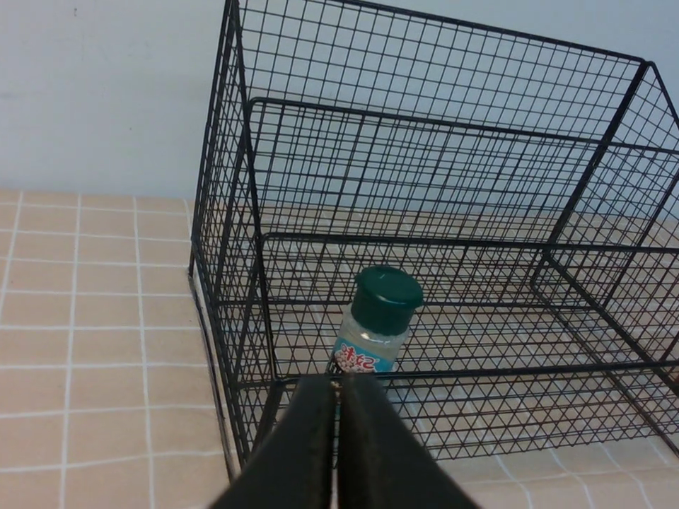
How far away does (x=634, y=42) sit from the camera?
696 millimetres

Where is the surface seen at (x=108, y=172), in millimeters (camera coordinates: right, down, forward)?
(-215, -77, 593)

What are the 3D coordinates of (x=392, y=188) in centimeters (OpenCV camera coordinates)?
(6.0, -7.4, 71.5)

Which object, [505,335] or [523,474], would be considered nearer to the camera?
[523,474]

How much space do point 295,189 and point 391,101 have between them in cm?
13.1

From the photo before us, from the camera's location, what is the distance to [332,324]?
51.7cm

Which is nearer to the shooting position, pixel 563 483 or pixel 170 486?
pixel 170 486

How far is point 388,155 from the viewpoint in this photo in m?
0.676

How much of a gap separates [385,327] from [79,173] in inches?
14.99

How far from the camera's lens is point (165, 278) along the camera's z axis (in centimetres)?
52.1

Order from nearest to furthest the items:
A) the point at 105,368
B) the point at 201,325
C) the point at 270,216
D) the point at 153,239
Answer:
1. the point at 105,368
2. the point at 201,325
3. the point at 153,239
4. the point at 270,216

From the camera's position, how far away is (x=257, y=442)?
32.2cm

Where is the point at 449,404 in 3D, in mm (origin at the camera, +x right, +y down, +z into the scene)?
(81, 111, 473)

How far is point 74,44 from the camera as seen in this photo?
0.521 metres

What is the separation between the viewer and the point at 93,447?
376mm

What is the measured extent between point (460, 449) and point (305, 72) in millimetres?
360

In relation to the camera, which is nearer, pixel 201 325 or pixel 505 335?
pixel 201 325

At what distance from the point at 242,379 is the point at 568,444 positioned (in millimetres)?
246

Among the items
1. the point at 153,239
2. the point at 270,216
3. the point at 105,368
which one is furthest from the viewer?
the point at 270,216

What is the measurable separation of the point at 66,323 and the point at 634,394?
45.9 centimetres

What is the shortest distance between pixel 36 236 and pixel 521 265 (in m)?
0.464

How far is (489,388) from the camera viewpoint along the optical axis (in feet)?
1.641

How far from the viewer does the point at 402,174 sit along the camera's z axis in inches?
27.63
